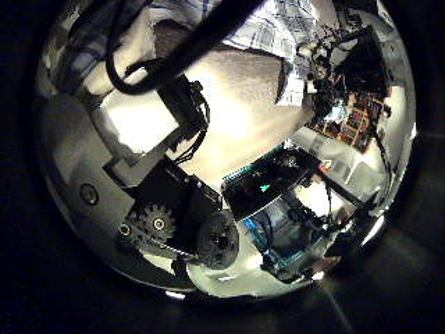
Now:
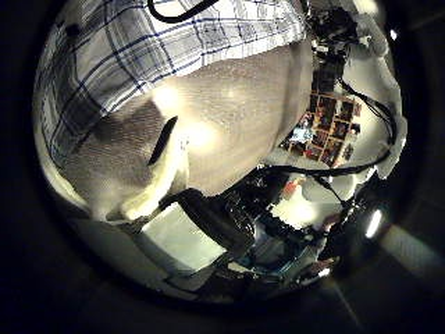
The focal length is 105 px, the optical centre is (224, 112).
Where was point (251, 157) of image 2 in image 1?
[272, 136]
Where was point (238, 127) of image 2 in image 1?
[254, 107]
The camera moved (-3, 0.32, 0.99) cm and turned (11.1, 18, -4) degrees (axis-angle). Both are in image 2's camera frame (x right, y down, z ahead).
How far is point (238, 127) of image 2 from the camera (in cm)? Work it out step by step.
Same point in image 1: (254, 107)
Lens distortion: small
With the camera's turn undone = (254, 107) rotated by (-11.1, -18, 4) degrees = (220, 128)
Shift in x = 220 − 238 = -18 px
Pixels from centre = 220 − 224 = -4 px
Depth = (focal length × move right − pixels from centre × move ahead) ÷ shift = (105 × (-3) − (-4) × 0.99) ÷ (-18) = (-315 − (-3.96)) ÷ (-18) = -311.04 ÷ (-18) = 17.3 cm
